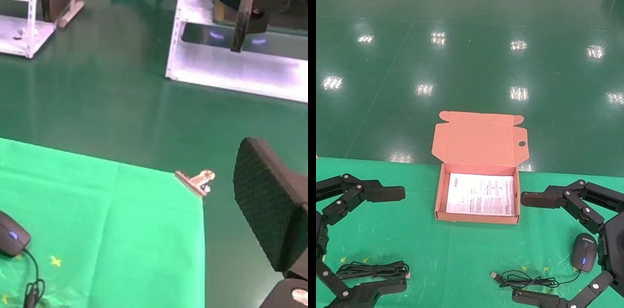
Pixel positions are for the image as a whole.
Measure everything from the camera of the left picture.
Need depth of the surface at (x=40, y=95) from the camera. Give it in meters. A rough figure will do.
=> 2.2 m
Need depth of the surface at (x=41, y=170) from the camera. Give it in meters. A rough figure will do.
=> 0.9 m
Need depth of the surface at (x=263, y=71) from the camera. Give it in meters. A rough figure will do.
=> 2.6 m
Need depth of the surface at (x=75, y=63) from the camera. Give it in meters. A rough figure will do.
=> 2.5 m
Need depth of the surface at (x=72, y=157) from the camera. Give it in meters. A rough figure will do.
=> 0.9 m
Need depth of the surface at (x=202, y=159) from the camera. Give it in meters. A rough figure will do.
=> 1.9 m
Looking at this photo, what's the depth of the surface at (x=231, y=133)? Give it in meters. A rough figure will do.
=> 2.1 m
